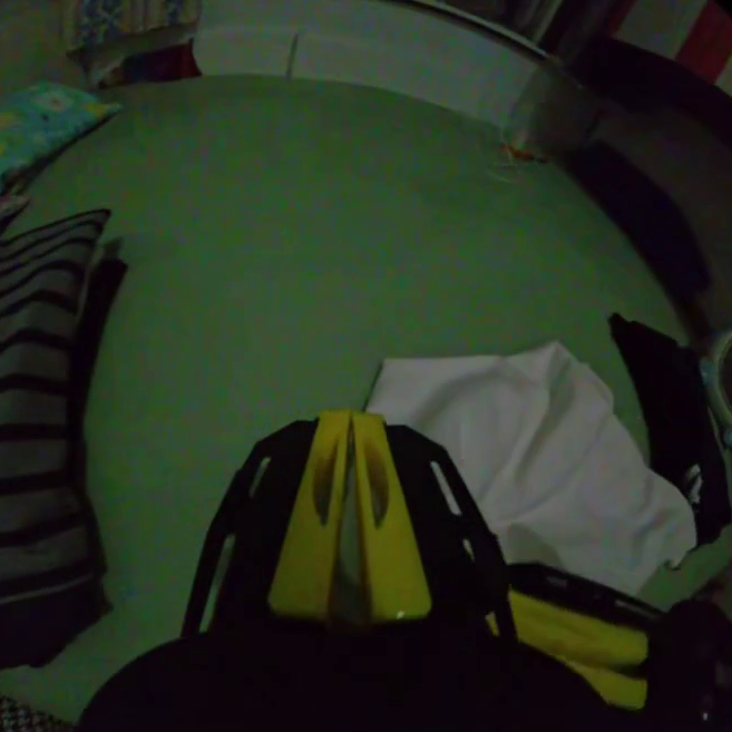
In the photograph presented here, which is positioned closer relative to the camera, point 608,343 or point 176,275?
point 176,275

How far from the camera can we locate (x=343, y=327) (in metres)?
0.493

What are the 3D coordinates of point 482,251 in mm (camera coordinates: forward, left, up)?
(693, -268, 275)

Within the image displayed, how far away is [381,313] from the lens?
1.719ft

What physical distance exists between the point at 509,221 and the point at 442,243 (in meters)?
0.344

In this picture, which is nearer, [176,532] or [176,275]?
[176,532]

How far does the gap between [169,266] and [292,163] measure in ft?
1.486

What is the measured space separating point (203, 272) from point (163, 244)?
124mm

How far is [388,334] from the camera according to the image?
1.660ft

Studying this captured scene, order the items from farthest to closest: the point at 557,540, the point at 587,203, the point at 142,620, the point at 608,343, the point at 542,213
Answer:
the point at 587,203 > the point at 542,213 > the point at 608,343 > the point at 557,540 > the point at 142,620

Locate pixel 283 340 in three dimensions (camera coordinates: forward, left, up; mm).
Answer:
(456, 120, 40)

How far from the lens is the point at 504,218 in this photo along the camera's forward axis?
32.83 inches

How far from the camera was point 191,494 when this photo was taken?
32.8cm

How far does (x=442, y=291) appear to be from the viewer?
0.588 meters

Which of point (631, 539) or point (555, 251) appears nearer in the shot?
point (631, 539)

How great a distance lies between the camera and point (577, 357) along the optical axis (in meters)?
0.595

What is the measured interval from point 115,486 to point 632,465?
0.899 m

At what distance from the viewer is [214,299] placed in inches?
18.13

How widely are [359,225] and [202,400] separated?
0.456m

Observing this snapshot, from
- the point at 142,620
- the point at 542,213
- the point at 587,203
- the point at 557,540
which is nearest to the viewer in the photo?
the point at 142,620

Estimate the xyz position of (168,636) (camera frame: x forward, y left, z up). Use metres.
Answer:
(0.235, 0.245, -0.312)

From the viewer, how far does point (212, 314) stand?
44.7 cm

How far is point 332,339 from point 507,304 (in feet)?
1.243
